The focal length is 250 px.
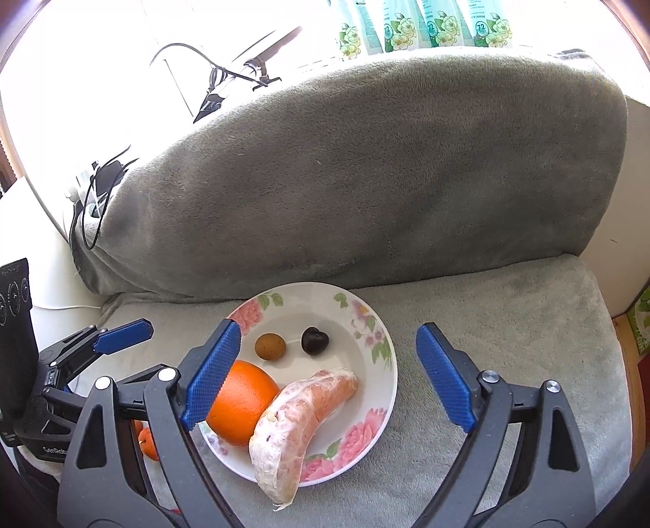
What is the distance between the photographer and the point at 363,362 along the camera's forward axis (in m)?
0.174

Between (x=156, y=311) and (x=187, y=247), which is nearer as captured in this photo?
(x=187, y=247)

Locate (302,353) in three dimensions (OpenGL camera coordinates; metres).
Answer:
(-0.021, -0.085, -0.209)

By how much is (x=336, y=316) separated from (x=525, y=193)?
7.20 inches

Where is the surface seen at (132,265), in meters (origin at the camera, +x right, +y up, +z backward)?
(-0.264, -0.011, -0.266)

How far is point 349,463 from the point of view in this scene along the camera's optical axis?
0.113 meters

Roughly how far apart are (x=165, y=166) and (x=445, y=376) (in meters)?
0.230

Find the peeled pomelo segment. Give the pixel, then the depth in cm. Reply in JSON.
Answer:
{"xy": [302, 418], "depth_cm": 12.3}

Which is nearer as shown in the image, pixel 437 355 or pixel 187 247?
pixel 437 355

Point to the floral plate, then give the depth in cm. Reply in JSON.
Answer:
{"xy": [382, 390], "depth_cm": 14.6}

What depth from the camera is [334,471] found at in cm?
11.2

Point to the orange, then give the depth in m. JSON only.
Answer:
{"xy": [244, 400], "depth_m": 0.136}

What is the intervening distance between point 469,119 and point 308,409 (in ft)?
0.647

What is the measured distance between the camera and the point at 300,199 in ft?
0.589

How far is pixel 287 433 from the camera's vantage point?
11.2 cm

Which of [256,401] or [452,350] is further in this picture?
[256,401]

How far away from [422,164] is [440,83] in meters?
0.055

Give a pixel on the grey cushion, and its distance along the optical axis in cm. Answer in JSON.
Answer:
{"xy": [507, 325], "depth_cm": 16.2}

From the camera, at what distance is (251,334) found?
227 mm

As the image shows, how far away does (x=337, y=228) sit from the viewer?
0.645ft

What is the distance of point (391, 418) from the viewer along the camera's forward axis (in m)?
0.150
